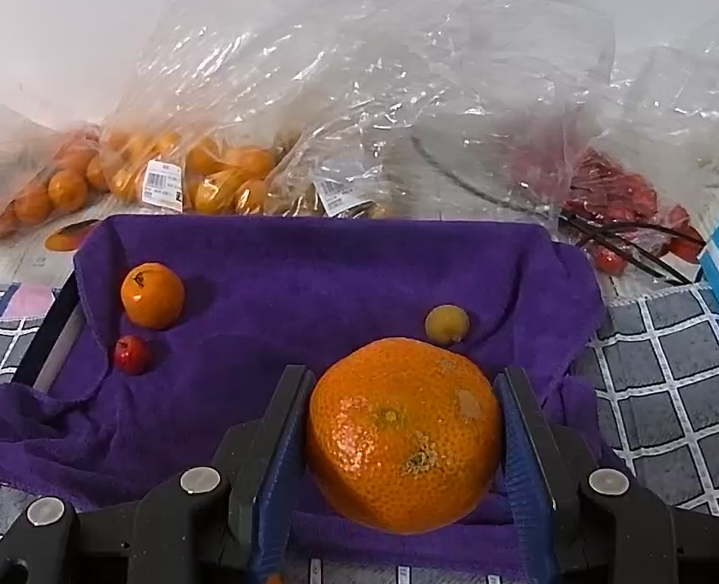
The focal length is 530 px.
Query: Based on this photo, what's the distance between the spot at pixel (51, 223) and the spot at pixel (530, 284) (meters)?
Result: Estimated: 0.421 meters.
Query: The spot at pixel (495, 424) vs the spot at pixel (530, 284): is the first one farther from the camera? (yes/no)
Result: no
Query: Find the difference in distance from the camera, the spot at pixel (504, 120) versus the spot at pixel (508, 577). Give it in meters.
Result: It's 0.087 meters farther away.
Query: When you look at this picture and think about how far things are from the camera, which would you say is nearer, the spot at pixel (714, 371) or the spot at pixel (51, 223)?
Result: The spot at pixel (714, 371) sits closer.
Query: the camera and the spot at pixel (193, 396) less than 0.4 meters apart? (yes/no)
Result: yes
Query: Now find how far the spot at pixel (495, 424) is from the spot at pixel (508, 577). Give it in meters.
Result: Somewhere around 0.161 meters.
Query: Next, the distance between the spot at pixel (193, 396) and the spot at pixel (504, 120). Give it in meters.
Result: About 0.251 meters, straight-line.
